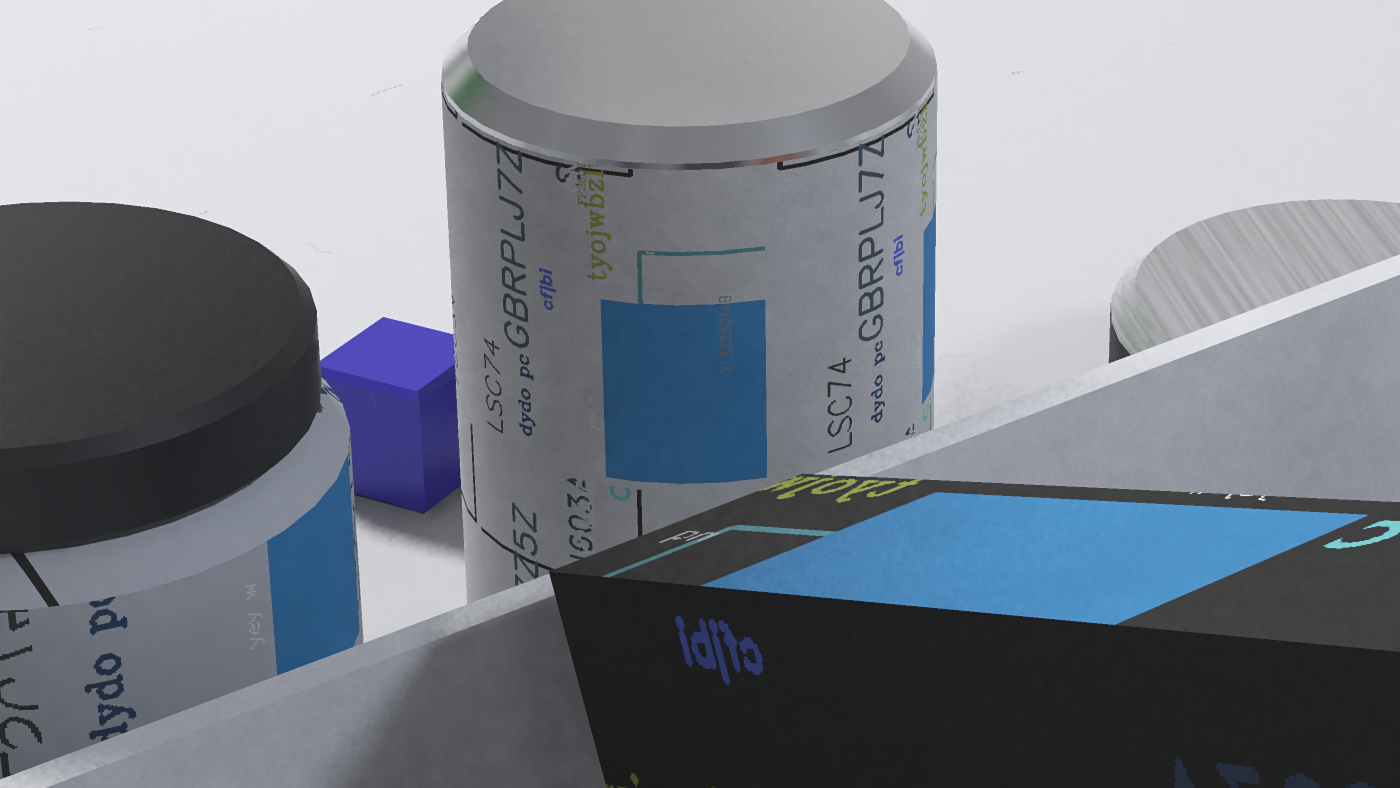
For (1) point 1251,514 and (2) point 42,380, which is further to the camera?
(2) point 42,380

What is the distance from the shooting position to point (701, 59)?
58.9cm

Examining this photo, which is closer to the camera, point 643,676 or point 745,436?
point 643,676

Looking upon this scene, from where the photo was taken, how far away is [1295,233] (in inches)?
27.92

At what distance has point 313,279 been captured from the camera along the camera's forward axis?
0.78m

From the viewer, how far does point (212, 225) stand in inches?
21.80

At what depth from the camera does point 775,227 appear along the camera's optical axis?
1.877 feet

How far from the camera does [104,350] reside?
520mm

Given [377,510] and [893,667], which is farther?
[377,510]

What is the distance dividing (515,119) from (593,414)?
0.148 ft

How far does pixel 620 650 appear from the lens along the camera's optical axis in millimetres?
487

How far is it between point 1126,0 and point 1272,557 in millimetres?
506

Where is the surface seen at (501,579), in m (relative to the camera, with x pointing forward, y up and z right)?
(0.614, -0.028, -0.030)

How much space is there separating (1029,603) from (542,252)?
0.579 feet

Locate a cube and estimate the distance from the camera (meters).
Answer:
[399,412], 0.687 meters

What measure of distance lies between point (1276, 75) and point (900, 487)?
1.290 ft

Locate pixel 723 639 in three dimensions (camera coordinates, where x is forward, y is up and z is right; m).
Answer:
(0.465, -0.029, 0.003)

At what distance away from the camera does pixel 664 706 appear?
48.2 cm
